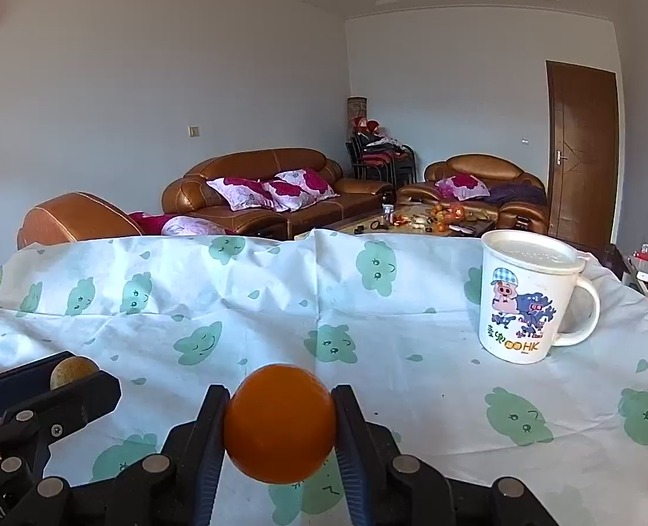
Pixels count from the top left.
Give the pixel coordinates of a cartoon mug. (527, 304)
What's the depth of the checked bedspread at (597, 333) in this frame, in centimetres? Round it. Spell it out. not in view
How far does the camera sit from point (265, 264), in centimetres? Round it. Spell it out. thirty-eight centimetres
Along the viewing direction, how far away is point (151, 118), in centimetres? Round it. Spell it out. two hundred forty centimetres
